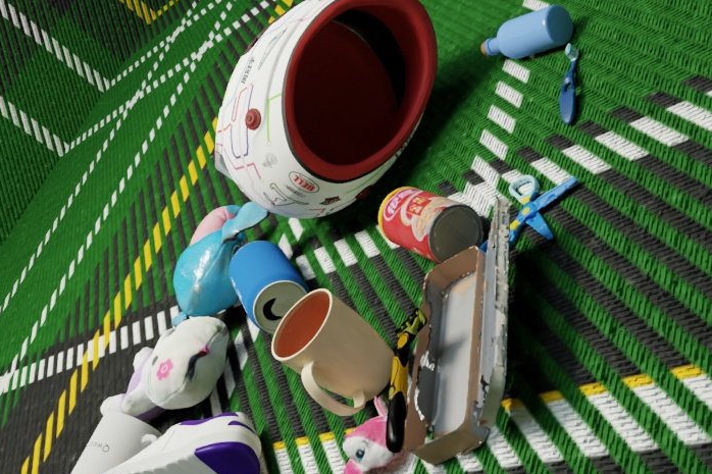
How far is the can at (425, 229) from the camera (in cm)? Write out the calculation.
Edges: (380, 204), (479, 245)
True size parallel to the image plane ≈ 11.3 cm
Size in the image = √((479 − 380)² + (245 − 204)²) = 107 px
Focal length ≈ 940 px
Depth = focal length × true size / size in the image = 940 × 11.3 / 107 = 99.3 cm
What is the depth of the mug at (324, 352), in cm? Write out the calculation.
Edges: (291, 307), (378, 394)
True size parallel to the image plane ≈ 12.1 cm
Size in the image = √((378 − 291)² + (394 − 307)²) = 123 px
Depth = focal length × true size / size in the image = 940 × 12.1 / 123 = 92.5 cm
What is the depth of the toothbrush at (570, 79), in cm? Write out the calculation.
Edges: (570, 43), (566, 124)
True size parallel to the image plane ≈ 8.8 cm
Size in the image = √((570 − 566)² + (124 − 43)²) = 81 px
Depth = focal length × true size / size in the image = 940 × 8.8 / 81 = 102.1 cm
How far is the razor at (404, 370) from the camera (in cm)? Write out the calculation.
Edges: (416, 308), (392, 451)
True size parallel to the image plane ≈ 13.0 cm
Size in the image = √((416 − 392)² + (451 − 308)²) = 145 px
Depth = focal length × true size / size in the image = 940 × 13.0 / 145 = 84.3 cm
